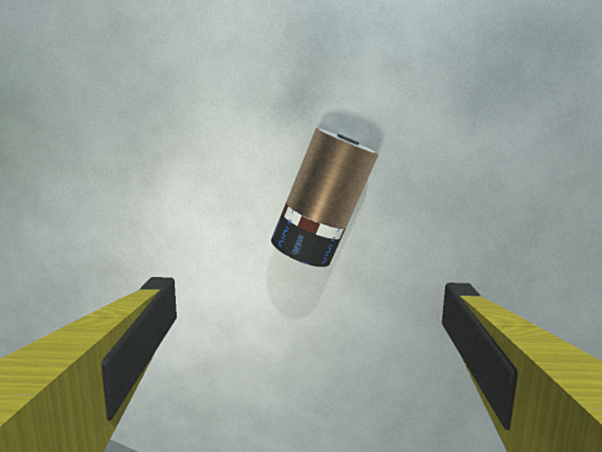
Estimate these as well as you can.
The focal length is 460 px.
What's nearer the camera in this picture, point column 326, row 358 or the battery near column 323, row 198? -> The battery near column 323, row 198 is nearer.
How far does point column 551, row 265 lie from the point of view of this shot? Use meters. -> Somewhere near 0.253 meters.
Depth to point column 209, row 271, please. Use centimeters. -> Roughly 26.2 centimeters.
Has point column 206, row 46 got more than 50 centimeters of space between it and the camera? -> no
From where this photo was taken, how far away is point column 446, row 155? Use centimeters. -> Its depth is about 24.0 centimeters.
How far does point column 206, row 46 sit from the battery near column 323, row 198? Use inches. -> Best guess: 3.8 inches.
